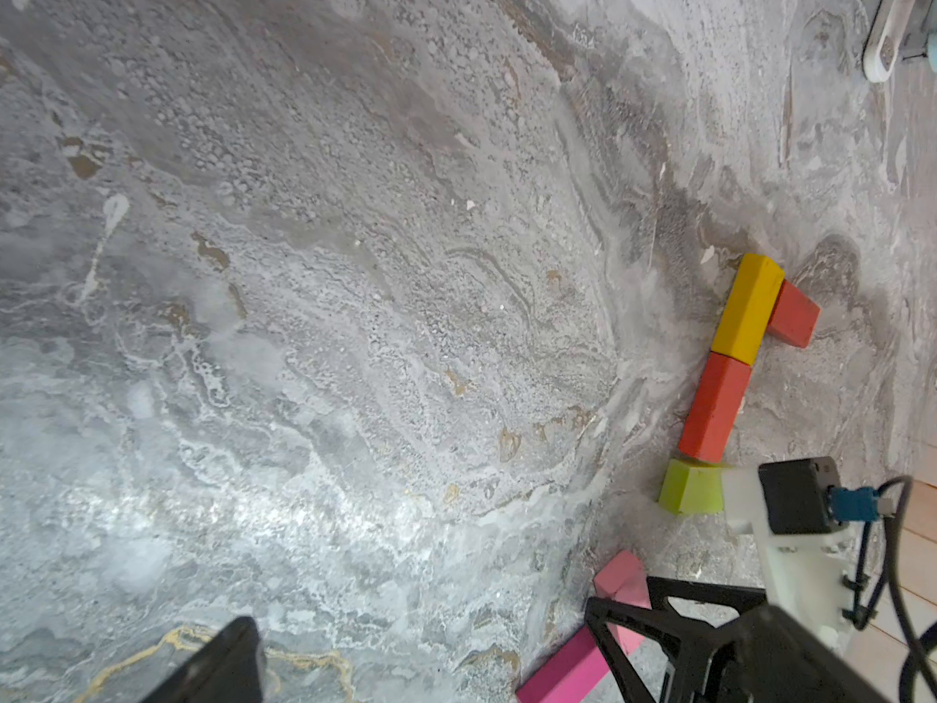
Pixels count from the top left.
the yellow block at pixel [762, 275] approach depth from the jaw tips: 0.218 m
the lime green rectangular brick at pixel [693, 495] forward distance from tips along the gripper's pointing direction: 0.171 m
the yellow block at pixel [762, 275] offset from gripper (L/R): right by 0.152 m
lateral move to align with the lime green rectangular brick at pixel [693, 495]: right by 0.115 m
